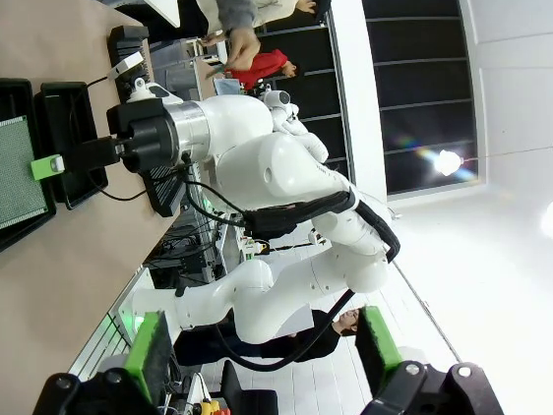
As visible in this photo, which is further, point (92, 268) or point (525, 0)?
point (525, 0)

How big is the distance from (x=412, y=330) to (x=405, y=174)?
10.776ft

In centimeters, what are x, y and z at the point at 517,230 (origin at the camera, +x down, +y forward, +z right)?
(33.2, 422.5, 341.2)

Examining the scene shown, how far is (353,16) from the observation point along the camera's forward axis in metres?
5.028

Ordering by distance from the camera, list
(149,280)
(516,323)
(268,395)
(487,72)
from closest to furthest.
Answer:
(149,280)
(268,395)
(516,323)
(487,72)

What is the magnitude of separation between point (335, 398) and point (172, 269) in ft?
5.793

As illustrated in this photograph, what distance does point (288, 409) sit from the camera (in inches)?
105.40

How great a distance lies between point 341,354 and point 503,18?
5.166 m

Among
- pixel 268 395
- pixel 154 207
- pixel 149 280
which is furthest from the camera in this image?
pixel 268 395

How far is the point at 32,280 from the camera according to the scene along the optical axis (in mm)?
376

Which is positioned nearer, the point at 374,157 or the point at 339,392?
the point at 339,392

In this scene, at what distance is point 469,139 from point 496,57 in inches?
63.83

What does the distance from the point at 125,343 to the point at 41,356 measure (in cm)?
50.3

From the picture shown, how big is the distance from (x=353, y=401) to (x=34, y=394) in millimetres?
2845

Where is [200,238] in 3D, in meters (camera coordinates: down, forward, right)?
(0.178, 1.998, -0.436)

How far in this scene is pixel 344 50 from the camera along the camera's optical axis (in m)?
5.214

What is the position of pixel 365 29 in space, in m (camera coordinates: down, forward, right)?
(-2.859, 5.098, 1.450)

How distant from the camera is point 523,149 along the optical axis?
443.8 centimetres

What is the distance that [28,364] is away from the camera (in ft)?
1.071

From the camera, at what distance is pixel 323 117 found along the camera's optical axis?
18.524 feet

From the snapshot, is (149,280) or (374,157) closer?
(149,280)

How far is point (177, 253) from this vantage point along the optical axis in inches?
83.78

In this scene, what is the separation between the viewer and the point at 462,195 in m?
5.564
